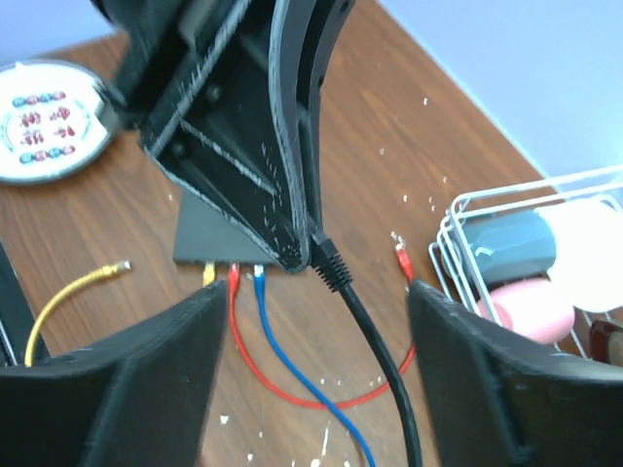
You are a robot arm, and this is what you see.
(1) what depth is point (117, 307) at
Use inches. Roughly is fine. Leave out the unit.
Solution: 17
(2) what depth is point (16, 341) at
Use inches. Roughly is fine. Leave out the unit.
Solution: 16
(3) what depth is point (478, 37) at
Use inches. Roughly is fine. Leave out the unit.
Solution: 23
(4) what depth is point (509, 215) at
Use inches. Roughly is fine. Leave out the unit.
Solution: 18
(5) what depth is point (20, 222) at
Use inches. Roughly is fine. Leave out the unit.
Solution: 18
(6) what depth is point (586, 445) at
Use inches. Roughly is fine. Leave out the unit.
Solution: 2
